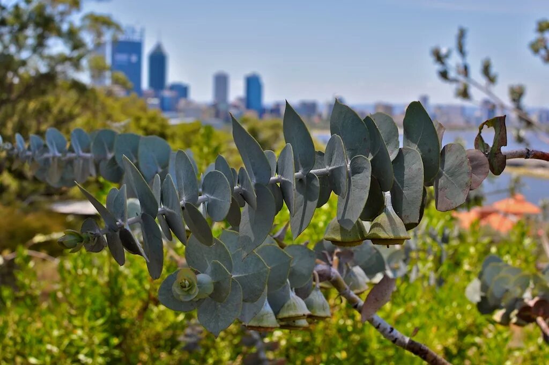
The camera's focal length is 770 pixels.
### distance from camera to the round blue-green leaf at (422, 138) in centimeters? Format: JSON
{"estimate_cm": 56.2}

### What's the z-distance of the point at (400, 212) from the camera in centimeters? Format: JSON
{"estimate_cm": 56.0}

### Compute the norm of the vector from the round blue-green leaf at (422, 138) to the point at (400, 212). (in centimeters) Format: JSON
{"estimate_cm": 5.6}

### distance camera the point at (336, 124)
(in centimeters) Format: JSON
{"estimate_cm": 56.1}

### Checking: how far is the point at (379, 197) from my camera right now in centimeters? Format: JSON
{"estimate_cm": 56.2}

